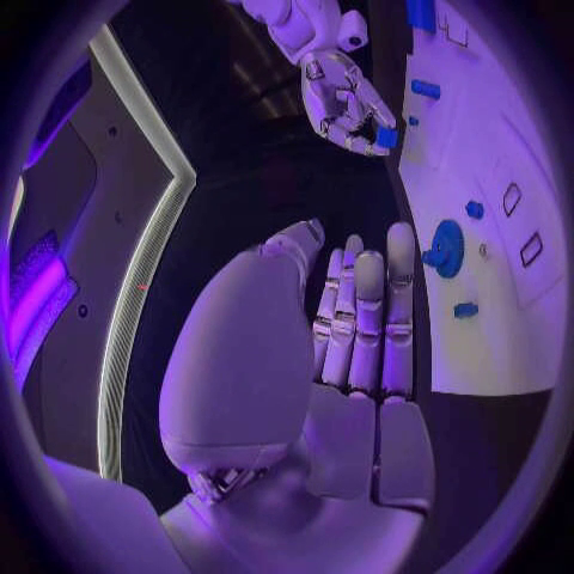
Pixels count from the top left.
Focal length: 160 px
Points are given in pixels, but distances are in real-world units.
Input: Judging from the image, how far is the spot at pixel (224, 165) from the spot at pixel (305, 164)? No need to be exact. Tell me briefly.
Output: ~77 cm
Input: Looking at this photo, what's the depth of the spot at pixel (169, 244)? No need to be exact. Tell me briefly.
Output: About 117 cm.
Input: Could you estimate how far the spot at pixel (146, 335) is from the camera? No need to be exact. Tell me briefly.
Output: Its depth is about 99 cm.
